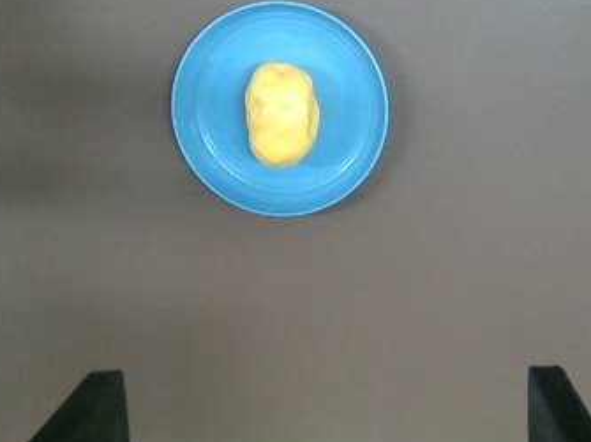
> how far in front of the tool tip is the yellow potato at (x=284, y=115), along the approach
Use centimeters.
Something like 42.9 cm.
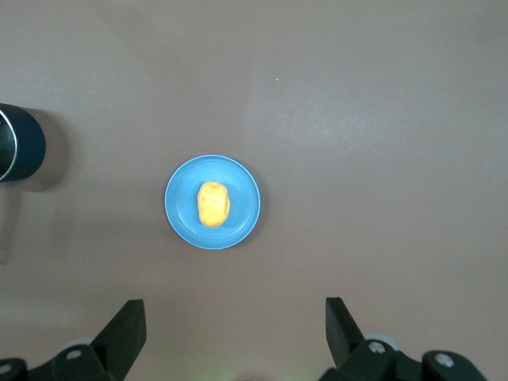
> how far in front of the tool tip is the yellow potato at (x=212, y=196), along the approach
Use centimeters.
Something like 44.2 cm.
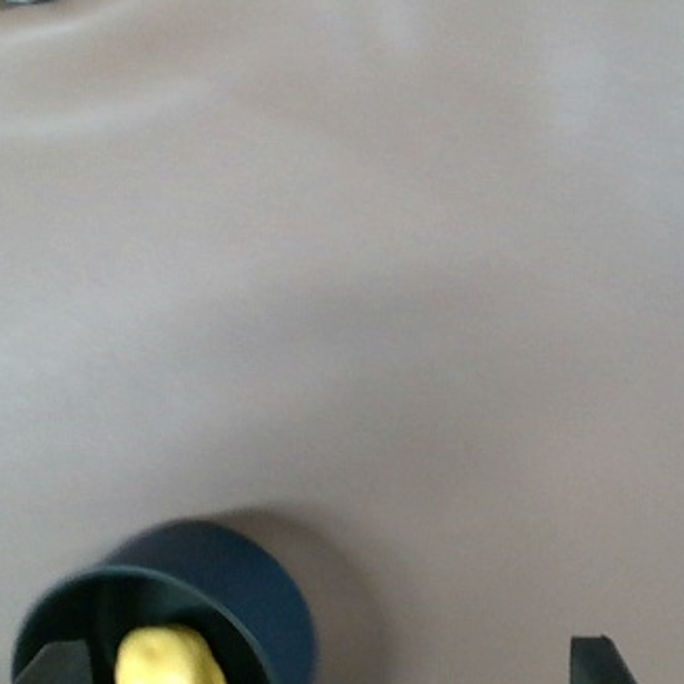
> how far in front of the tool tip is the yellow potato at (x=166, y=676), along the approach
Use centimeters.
Something like 31.3 cm.
